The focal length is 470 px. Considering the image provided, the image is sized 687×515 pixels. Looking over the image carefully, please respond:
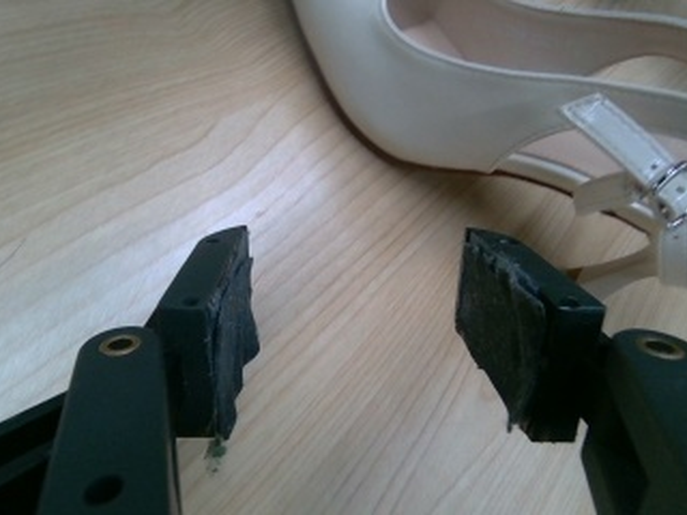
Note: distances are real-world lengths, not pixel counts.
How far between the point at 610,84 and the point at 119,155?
139mm

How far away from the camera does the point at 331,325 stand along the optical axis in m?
0.146

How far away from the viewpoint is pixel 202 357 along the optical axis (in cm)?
7.3

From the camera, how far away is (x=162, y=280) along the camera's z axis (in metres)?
0.129

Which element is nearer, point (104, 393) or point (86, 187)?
point (104, 393)

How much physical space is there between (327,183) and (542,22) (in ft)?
0.334

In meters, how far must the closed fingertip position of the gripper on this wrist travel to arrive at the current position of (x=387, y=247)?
0.059

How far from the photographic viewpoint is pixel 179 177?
14.4cm

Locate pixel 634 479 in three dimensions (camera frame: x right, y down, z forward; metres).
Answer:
(0.040, 0.031, 0.068)

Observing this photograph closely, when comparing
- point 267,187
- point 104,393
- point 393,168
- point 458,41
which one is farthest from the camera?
point 458,41

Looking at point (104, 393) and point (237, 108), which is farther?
point (237, 108)

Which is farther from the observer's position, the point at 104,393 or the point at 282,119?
the point at 282,119

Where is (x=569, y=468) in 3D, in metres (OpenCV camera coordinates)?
(0.077, 0.072, 0.164)

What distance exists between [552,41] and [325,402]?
0.156 m

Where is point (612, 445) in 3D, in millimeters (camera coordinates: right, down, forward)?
(40, 28, 72)

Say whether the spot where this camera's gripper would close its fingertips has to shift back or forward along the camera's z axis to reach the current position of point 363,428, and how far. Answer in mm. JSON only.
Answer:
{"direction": "forward", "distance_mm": 26}

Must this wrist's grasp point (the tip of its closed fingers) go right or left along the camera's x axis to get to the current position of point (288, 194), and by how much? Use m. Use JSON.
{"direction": "left", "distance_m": 0.021}

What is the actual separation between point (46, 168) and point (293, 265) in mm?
77

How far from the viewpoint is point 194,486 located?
11.2cm

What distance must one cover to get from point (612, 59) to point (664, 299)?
120 mm

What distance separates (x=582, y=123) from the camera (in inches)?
4.83

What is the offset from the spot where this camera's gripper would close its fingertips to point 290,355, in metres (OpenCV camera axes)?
(-0.017, 0.027, 0.025)

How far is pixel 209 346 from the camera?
2.88 inches

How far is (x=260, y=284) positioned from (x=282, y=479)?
0.180 feet

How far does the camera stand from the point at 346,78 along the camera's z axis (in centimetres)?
17.0

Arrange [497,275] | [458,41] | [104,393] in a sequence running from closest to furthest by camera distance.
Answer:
[104,393]
[497,275]
[458,41]

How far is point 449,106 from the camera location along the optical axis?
0.153 meters
